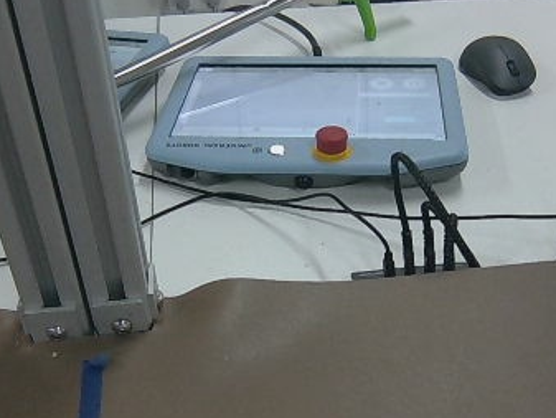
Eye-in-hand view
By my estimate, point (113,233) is 379 mm from the camera.
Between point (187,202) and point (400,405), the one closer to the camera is point (400,405).
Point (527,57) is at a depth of 810 mm.
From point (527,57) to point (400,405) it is 565 mm.
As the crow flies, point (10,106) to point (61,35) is 39 mm.
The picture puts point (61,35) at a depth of 318 mm.
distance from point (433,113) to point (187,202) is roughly 238 mm
